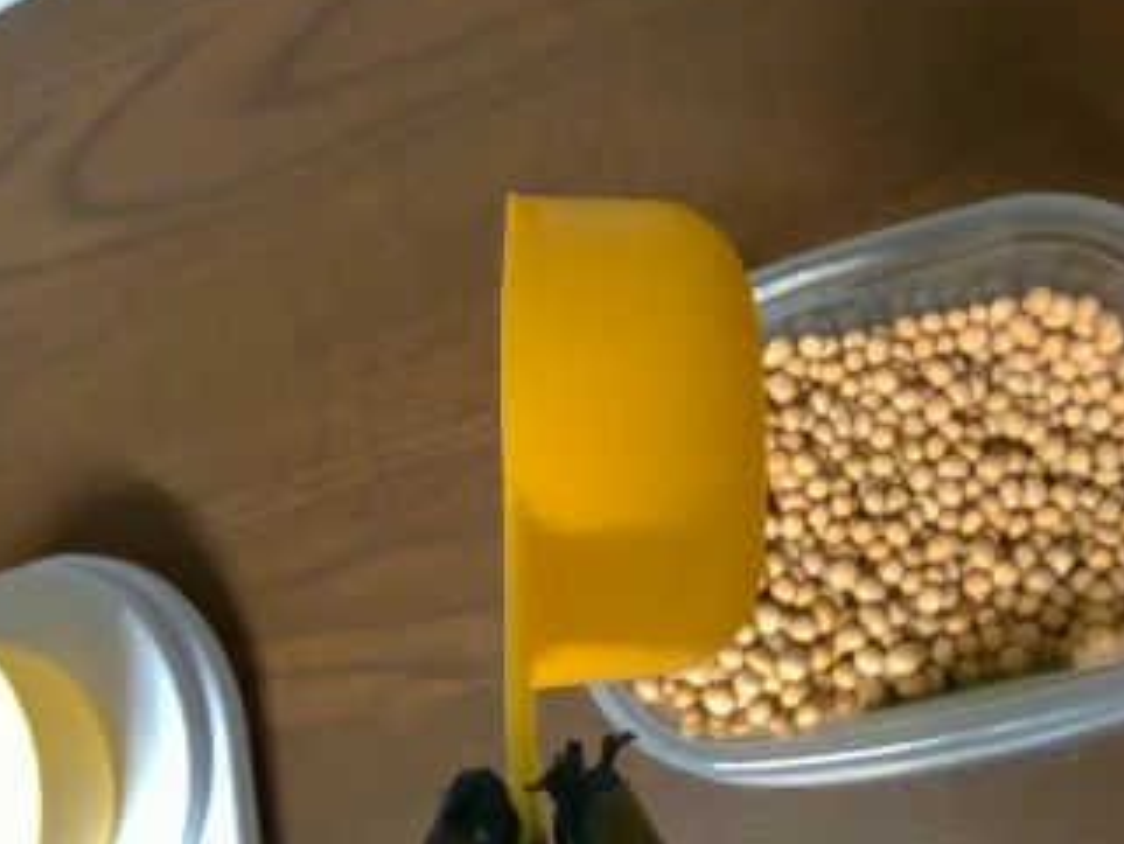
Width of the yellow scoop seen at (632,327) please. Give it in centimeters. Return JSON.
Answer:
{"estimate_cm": 2.6}
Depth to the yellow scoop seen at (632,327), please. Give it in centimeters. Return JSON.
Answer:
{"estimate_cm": 11.0}
